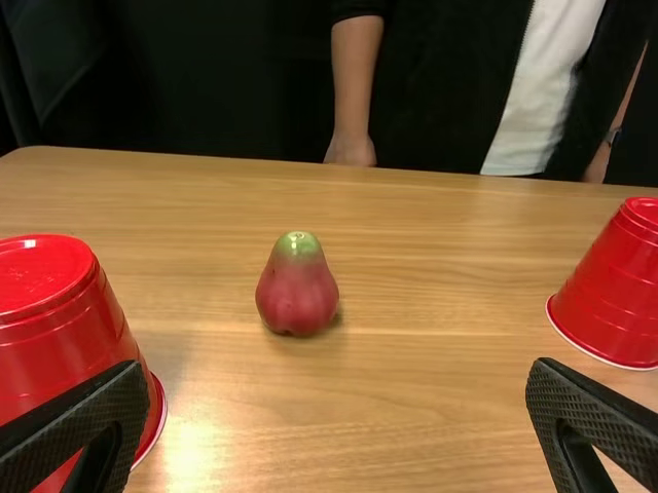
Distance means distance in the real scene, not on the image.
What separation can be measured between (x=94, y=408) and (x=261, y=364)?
22.7 cm

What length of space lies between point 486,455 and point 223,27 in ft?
2.133

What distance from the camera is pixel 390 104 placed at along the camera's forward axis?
0.655m

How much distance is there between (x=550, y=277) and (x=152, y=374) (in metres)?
0.382

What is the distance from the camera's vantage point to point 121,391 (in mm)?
73

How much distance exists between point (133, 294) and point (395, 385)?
22.4cm

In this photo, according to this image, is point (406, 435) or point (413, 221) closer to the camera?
point (406, 435)

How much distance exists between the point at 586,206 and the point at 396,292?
0.387 meters

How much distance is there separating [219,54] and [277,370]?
21.45 inches

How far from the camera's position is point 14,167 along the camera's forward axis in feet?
1.649

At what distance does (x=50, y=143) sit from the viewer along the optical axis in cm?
65.4

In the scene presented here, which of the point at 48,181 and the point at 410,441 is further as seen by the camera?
the point at 48,181

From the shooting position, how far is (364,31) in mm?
615

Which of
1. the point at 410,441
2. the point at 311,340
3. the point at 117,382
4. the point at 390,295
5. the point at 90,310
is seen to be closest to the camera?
the point at 117,382

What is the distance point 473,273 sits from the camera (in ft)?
1.337

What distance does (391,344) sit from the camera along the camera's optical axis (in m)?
0.314

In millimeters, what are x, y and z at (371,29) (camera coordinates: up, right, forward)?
(332, 60, 615)

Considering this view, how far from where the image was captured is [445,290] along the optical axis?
38.1cm

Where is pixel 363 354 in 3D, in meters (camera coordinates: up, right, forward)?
(-0.083, 0.023, 0.302)

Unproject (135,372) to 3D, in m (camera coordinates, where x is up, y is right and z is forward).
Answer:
(-0.025, -0.038, 0.078)

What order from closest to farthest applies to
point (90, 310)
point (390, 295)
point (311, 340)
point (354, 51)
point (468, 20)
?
1. point (90, 310)
2. point (311, 340)
3. point (390, 295)
4. point (468, 20)
5. point (354, 51)

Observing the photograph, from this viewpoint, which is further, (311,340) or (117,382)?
(311,340)

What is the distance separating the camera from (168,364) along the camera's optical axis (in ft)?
0.911
